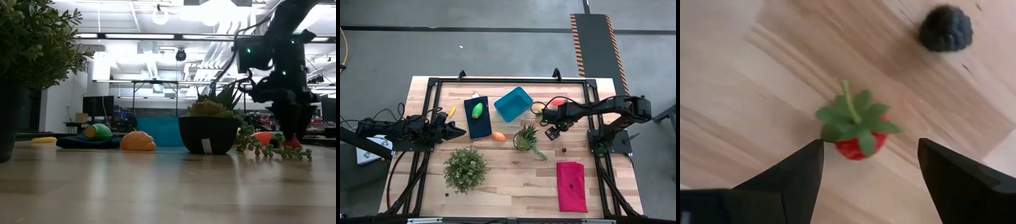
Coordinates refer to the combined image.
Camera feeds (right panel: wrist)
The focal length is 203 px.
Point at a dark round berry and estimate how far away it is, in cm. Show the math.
Pixel: (947, 29)
Endpoints: (919, 28), (971, 28)
Size in pixels = 971 - 919 = 52 px
Real size: about 2.5 cm
Depth = focal length * real size / size in pixels = 203 * 2.5 / 52 = 9.8 cm
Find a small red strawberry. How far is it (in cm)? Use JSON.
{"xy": [855, 127], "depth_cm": 11.9}
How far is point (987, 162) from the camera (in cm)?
14.7
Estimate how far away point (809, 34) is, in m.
0.109
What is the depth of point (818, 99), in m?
0.121
